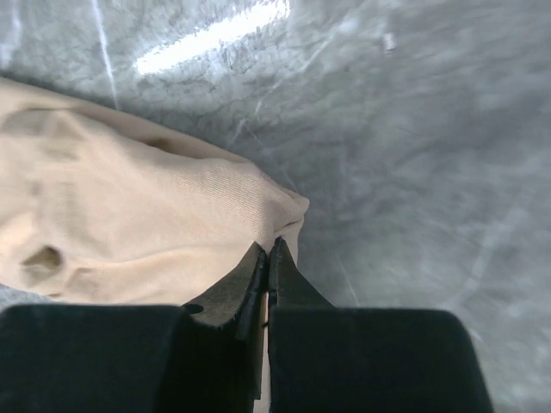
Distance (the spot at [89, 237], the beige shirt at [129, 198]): 0.054 metres
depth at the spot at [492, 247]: 0.186 metres
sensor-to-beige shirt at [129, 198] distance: 0.209 metres
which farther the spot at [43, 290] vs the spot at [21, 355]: the spot at [43, 290]
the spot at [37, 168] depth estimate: 0.224 metres
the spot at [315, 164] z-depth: 0.191 metres
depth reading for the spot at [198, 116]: 0.196 metres
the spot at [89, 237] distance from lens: 0.235 metres
